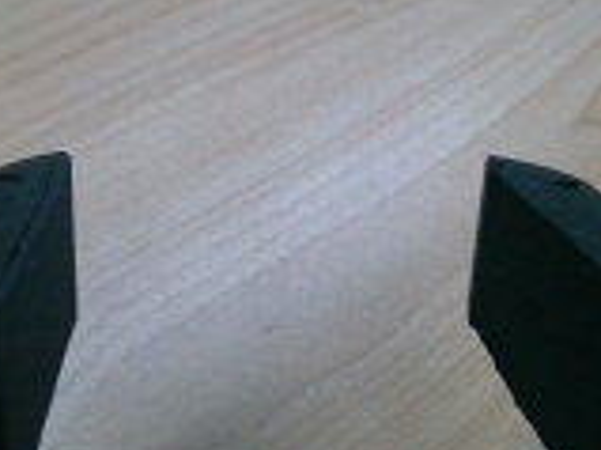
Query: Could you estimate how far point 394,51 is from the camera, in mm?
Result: 185 millimeters.
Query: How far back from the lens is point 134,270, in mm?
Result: Depth: 146 millimeters.
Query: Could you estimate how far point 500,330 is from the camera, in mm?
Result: Point 500,330 sits about 100 millimeters away.
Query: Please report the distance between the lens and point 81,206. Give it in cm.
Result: Its depth is about 15.1 centimeters.
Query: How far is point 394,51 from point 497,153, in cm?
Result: Close to 3.3 centimeters.
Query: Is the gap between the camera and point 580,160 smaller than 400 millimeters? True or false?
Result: True
